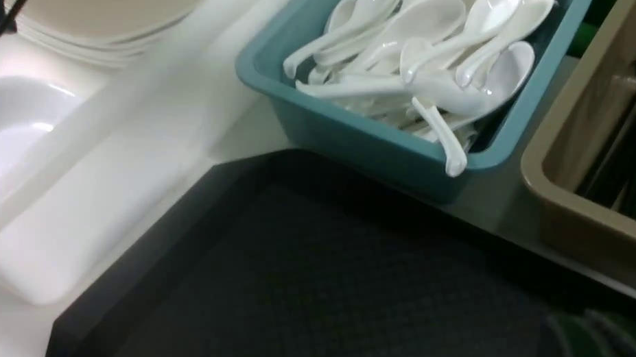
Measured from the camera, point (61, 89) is 54.0 cm away.
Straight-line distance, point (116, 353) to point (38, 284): 7.3 cm.
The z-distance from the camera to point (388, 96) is 49.3 cm.
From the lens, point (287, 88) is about 48.2 cm away.
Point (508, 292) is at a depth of 45.6 cm.
